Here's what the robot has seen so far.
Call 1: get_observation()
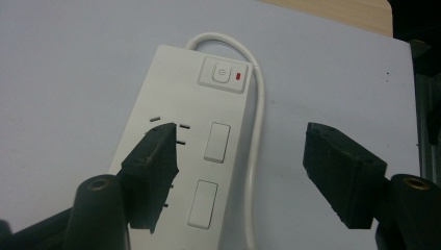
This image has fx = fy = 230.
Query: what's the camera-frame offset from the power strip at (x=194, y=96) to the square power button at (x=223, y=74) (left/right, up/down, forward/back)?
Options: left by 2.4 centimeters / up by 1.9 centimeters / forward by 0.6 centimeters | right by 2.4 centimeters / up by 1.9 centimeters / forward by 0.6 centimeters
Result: right by 2.4 centimeters / up by 1.9 centimeters / forward by 0.6 centimeters
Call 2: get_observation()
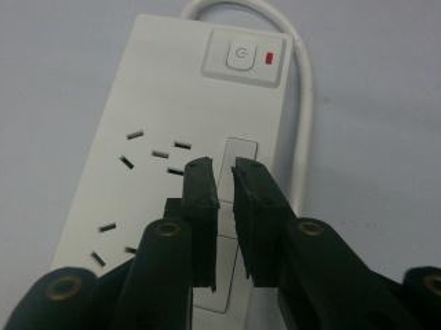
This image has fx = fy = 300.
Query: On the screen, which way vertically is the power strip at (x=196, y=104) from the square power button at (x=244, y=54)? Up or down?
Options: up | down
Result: down
